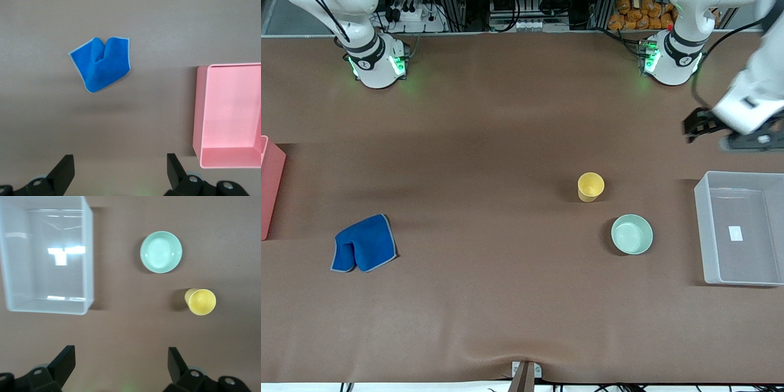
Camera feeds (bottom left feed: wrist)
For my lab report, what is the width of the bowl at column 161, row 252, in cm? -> approx. 12.5 cm
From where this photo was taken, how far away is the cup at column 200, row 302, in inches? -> approx. 19.3 in
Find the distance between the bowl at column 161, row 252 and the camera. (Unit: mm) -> approx. 501 mm
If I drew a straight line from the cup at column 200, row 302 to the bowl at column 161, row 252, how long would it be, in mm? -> approx. 199 mm
